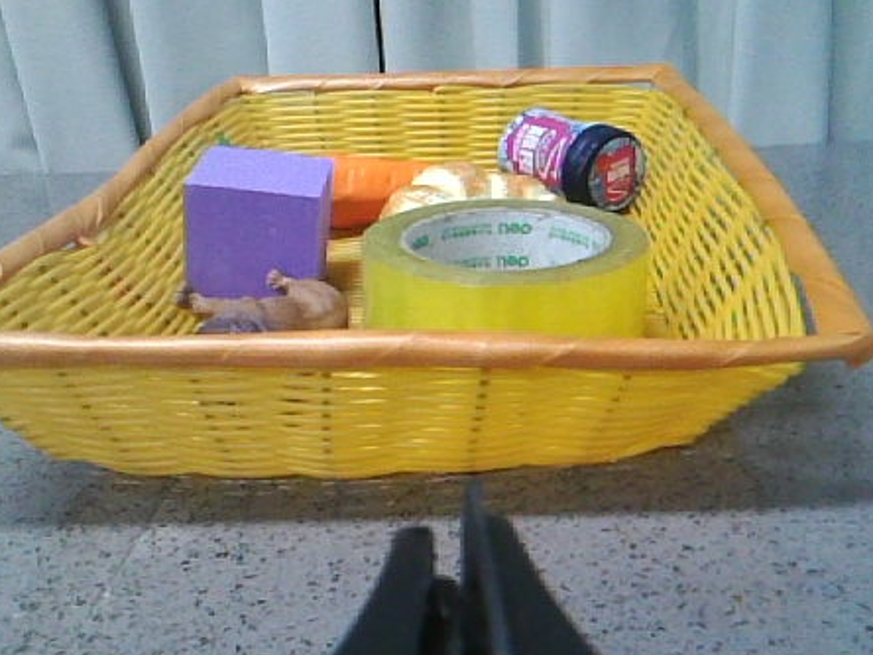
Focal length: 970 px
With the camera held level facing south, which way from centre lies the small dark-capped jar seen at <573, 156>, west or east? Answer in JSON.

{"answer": "west"}

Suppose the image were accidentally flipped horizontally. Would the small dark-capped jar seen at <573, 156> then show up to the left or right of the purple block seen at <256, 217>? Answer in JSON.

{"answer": "left"}

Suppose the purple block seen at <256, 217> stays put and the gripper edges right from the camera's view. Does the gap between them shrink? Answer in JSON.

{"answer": "no"}

